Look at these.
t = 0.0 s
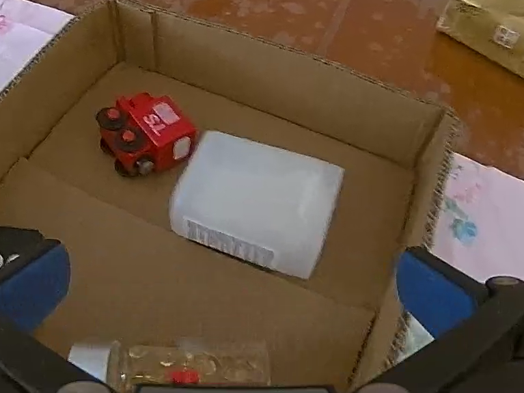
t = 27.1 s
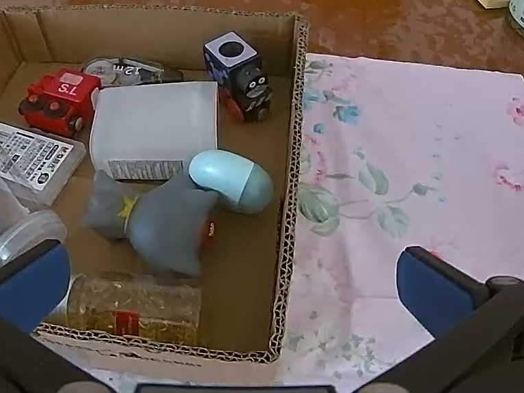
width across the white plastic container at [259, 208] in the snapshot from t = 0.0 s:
0.084 meters.
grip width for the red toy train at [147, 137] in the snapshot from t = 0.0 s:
0.061 meters.
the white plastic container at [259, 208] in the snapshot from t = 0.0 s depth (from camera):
0.264 meters.
